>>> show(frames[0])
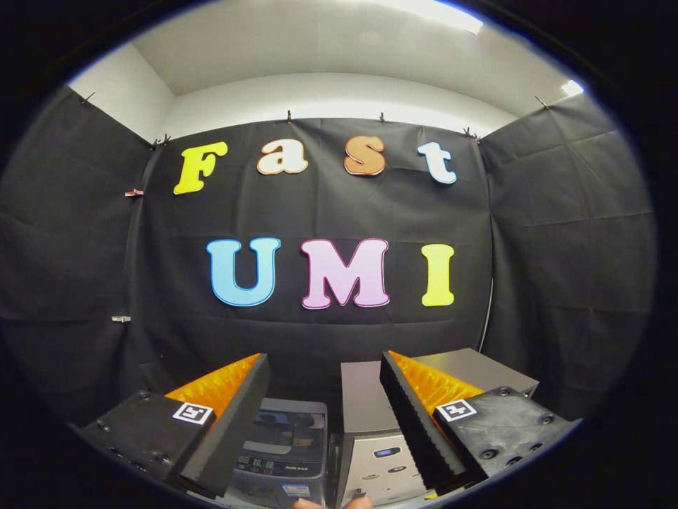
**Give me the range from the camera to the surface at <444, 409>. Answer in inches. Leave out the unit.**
2.4

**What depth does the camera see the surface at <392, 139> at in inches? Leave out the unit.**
41.5

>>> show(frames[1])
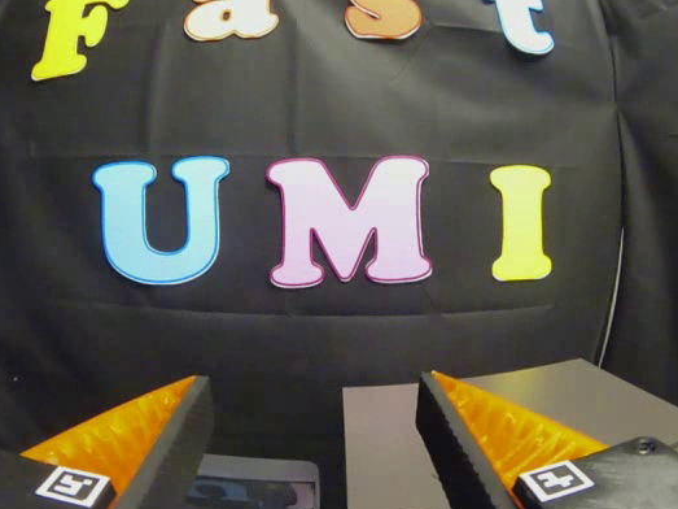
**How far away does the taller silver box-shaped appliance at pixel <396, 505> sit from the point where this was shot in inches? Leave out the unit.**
12.0

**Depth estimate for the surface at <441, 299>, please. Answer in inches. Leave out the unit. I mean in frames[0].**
36.5

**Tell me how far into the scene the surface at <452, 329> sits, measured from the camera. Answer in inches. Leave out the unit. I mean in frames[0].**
35.9

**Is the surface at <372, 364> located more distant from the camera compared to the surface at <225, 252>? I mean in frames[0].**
No

